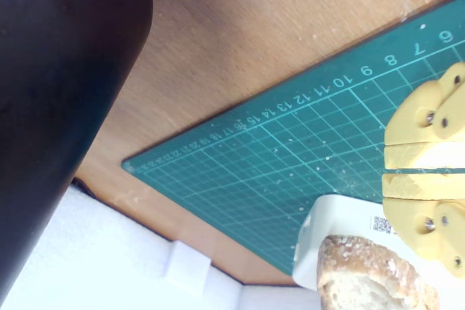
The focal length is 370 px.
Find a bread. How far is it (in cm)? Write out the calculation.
Pixel: (374, 290)
Edge pixels: (317, 278), (436, 291)
Apparent span = sqrt((436 - 317)^2 + (291 - 278)^2) = 120 px
True span: about 10.1 cm
Distance from the camera = focal length * true span / apparent span = 370 * 10.1 / 120 = 31.1 cm
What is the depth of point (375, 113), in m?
0.256
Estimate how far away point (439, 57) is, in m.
0.207
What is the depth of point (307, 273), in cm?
37.3
